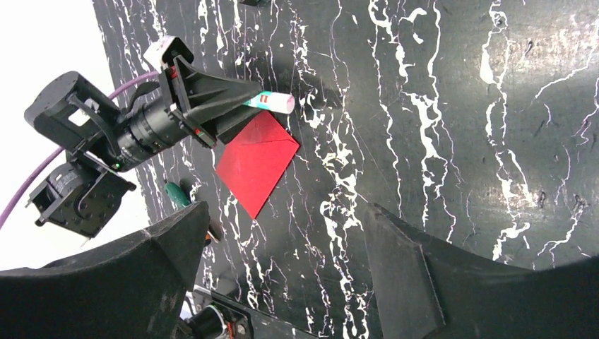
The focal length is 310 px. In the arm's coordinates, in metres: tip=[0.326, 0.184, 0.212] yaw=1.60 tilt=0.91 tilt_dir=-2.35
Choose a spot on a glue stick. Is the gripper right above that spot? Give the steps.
Glue stick: pixel (275, 102)
Spot straight below the gripper: (426, 150)
Gap right in the image: about -0.140 m
Gap up in the image: about 0.043 m
Image right, in the arm's axes = (cos(yaw), sin(yaw)) = (cos(1.60), sin(1.60)) = (-0.029, 1.000)
Image up, in the arm's axes = (-sin(yaw), cos(yaw)) = (-1.000, -0.029)
Move = gap right * image right + gap up * image up = -0.140 * (-0.029, 1.000) + 0.043 * (-1.000, -0.029) = (-0.039, -0.141) m
Goal = tip + move = (0.326, 0.184) + (-0.039, -0.141) = (0.287, 0.043) m
Length of the move = sqrt((-0.039)^2 + (-0.141)^2) = 0.146 m
Lined up (within 0.02 m)? 0.146 >= 0.02, so no
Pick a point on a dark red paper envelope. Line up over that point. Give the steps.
Dark red paper envelope: pixel (261, 151)
Spot straight below the gripper: (426, 150)
Gap right in the image: about -0.226 m
Gap up in the image: about -0.029 m
Image right, in the arm's axes = (cos(yaw), sin(yaw)) = (cos(1.60), sin(1.60)) = (-0.029, 1.000)
Image up, in the arm's axes = (-sin(yaw), cos(yaw)) = (-1.000, -0.029)
Move = gap right * image right + gap up * image up = -0.226 * (-0.029, 1.000) + (-0.029) * (-1.000, -0.029) = (0.036, -0.225) m
Goal = tip + move = (0.326, 0.184) + (0.036, -0.225) = (0.362, -0.041) m
Length of the move = sqrt(0.036^2 + (-0.225)^2) = 0.228 m
Lined up to begin with (within 0.02 m)? 0.228 >= 0.02, so no
